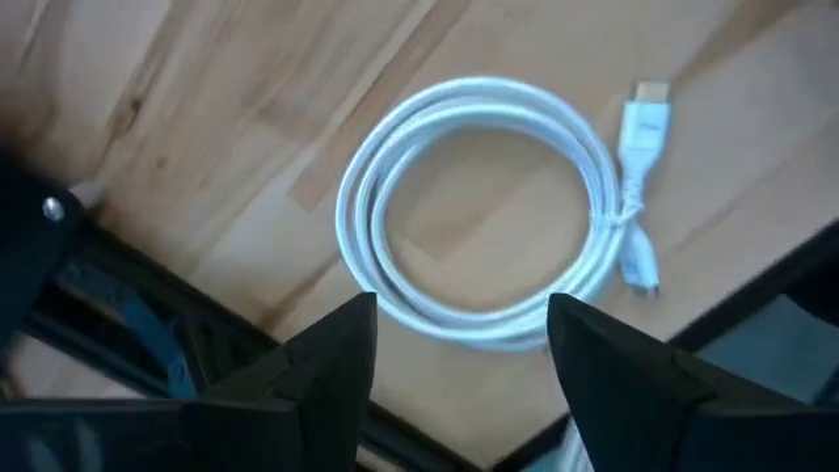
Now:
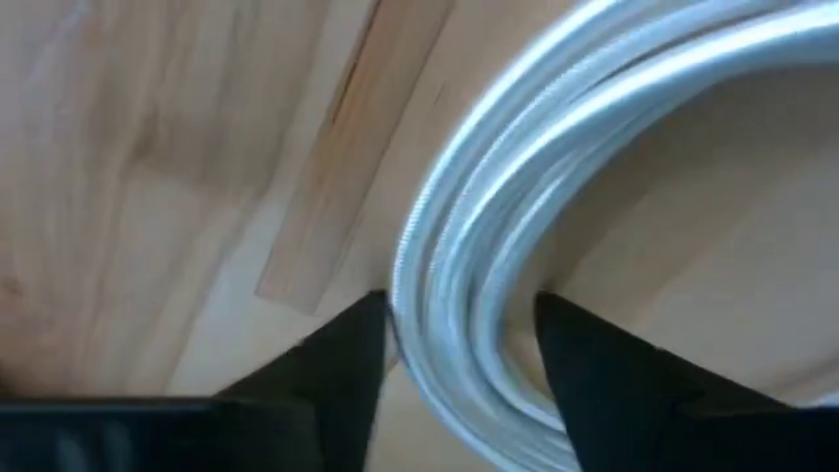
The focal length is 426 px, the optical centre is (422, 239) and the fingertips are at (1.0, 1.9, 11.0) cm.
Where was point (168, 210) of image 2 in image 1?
[262, 141]
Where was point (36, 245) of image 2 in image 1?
[188, 143]
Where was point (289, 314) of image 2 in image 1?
[299, 210]
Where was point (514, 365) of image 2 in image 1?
[394, 260]
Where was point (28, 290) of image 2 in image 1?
[168, 166]
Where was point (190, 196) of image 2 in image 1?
[274, 138]
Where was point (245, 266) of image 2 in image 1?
[286, 179]
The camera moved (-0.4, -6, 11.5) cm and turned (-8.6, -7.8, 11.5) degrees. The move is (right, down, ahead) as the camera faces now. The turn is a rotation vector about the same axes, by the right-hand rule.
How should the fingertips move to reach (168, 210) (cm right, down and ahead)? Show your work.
Match in image 1: (262, 141)
Lens distortion: small
With the camera's turn undone = (262, 141) rotated by (8.6, 7.8, -11.5) degrees = (298, 106)
Parallax in x = 298 − 168 = 130 px
Pixels from centre = 298 − 422 = -124 px
Depth = (focal length × move right − pixels from centre × move ahead) ÷ parallax = (426 × (-0.4) − (-124) × 11.5) ÷ 130 = (-170.4 − (-1426)) ÷ 130 = 1255.6 ÷ 130 = 9.7 cm
Right of the camera = (x − centre x) × depth ÷ focal length = (168 − 422) × 9.7 ÷ 426 = -5.8 cm
Down from the camera = (y − centre y) × depth ÷ focal length = (210 − 239) × 9.7 ÷ 426 = -0.7 cm
From the fingertips = (right, down, depth) − fingertips = (-5.8, -0.7, 9.7) − (1.0, 1.9, 11.0) = (-6.8, -2.6, -1.3) cm
Would the fingertips close on that exact spot? no
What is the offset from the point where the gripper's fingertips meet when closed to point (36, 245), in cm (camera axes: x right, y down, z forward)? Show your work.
Match in image 1: (188, 143)
Lens distortion: small
With the camera's turn undone = (188, 143) rotated by (8.6, 7.8, -11.5) degrees = (232, 125)
Parallax in x = 232 − 36 = 196 px
Pixels from centre = 232 − 422 = -190 px
Depth = (focal length × move right − pixels from centre × move ahead) ÷ parallax = (426 × (-0.4) − (-190) × 11.5) ÷ 196 = (-170.4 − (-2185)) ÷ 196 = 2014.6 ÷ 196 = 10.3 cm
Right of the camera ≈ -9.5 cm
Down from the camera ≈ 0.1 cm
From the fingertips = (right, down, depth) − fingertips = (-9.5, 0.1, 10.3) − (1.0, 1.9, 11.0) = (-10.5, -1.8, -0.7) cm
Would the fingertips close on that exact spot? no
